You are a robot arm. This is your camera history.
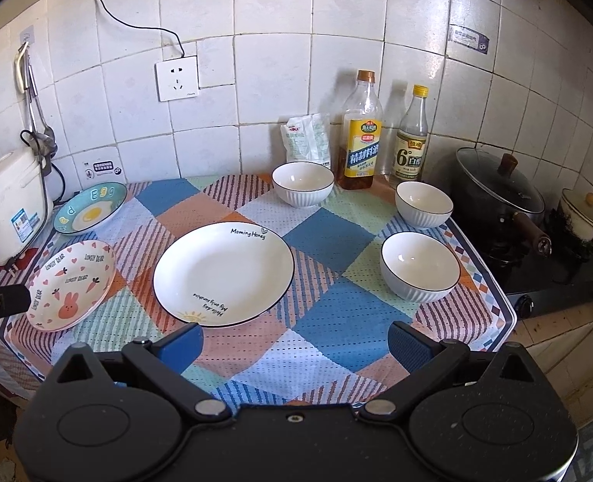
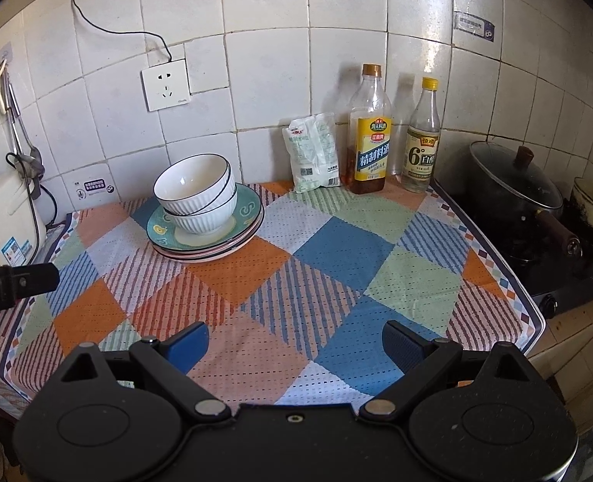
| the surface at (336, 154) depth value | 56.7 cm |
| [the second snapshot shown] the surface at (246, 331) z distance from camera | 34.2 cm |
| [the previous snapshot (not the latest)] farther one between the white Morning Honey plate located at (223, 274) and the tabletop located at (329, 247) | the tabletop |
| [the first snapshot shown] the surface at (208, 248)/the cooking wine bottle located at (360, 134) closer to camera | the surface at (208, 248) |
